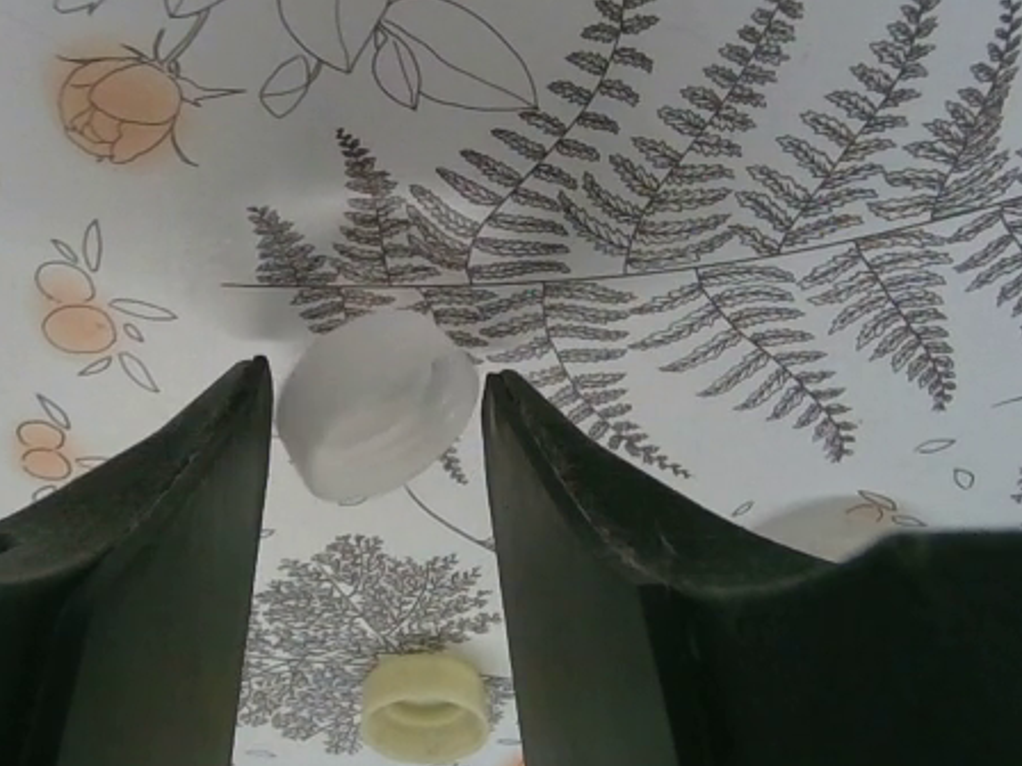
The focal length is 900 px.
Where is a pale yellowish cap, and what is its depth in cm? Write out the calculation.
Location: (423, 703)
Edges: (363, 707), (489, 707)
Size in pixels = 489 - 363 = 126 px
True size ~ 3.0 cm
Depth = focal length * true size / size in pixels = 900 * 3.0 / 126 = 21.4 cm
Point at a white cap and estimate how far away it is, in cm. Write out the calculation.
Location: (377, 400)
Edges: (301, 474), (443, 333)
Size in pixels = sqrt((443 - 301)**2 + (474 - 333)**2) = 200 px
True size ~ 3.5 cm
Depth = focal length * true size / size in pixels = 900 * 3.5 / 200 = 15.8 cm
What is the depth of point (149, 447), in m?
0.104
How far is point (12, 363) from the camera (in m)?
0.162
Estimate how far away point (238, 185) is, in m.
0.139
